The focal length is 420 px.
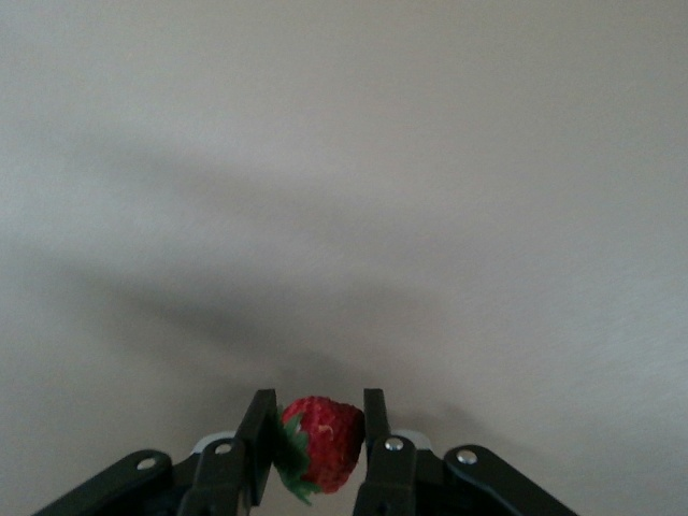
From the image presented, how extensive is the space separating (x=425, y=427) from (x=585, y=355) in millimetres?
83

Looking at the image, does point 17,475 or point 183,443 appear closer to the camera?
point 183,443

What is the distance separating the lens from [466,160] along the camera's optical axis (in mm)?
219

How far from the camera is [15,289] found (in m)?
0.290

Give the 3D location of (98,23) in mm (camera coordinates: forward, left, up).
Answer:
(306, 184, 176)

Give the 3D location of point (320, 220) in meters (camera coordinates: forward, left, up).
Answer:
(0.236, 0.015, 0.022)

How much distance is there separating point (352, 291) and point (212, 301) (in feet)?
0.282

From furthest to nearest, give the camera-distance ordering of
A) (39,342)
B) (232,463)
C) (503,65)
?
(39,342) > (503,65) > (232,463)

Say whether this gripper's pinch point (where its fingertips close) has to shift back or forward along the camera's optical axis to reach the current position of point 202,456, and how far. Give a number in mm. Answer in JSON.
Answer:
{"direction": "back", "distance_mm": 50}

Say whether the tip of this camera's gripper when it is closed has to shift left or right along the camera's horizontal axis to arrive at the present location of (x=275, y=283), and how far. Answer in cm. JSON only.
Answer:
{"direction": "left", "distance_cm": 3.0}

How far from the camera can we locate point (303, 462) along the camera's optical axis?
12.7cm

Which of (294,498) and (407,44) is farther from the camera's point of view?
(407,44)

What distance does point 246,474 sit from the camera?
11.6 cm

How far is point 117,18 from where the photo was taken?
301mm

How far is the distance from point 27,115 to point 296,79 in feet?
0.717

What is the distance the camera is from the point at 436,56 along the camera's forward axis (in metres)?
0.232

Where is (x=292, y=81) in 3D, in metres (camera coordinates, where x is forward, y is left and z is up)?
(0.255, 0.033, 0.110)

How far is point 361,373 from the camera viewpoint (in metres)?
0.218

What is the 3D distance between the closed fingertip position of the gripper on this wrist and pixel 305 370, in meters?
0.063

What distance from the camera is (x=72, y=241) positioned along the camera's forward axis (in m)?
0.283

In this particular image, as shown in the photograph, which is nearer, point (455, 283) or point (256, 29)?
point (455, 283)

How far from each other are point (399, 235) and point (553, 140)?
9.1cm

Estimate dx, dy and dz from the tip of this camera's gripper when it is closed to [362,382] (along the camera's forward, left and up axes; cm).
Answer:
(5.3, -1.9, -0.4)

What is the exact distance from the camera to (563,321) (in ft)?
0.643

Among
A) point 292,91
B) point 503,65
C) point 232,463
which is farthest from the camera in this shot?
point 292,91

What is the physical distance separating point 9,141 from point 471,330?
358 millimetres

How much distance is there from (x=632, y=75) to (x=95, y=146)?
0.329 meters
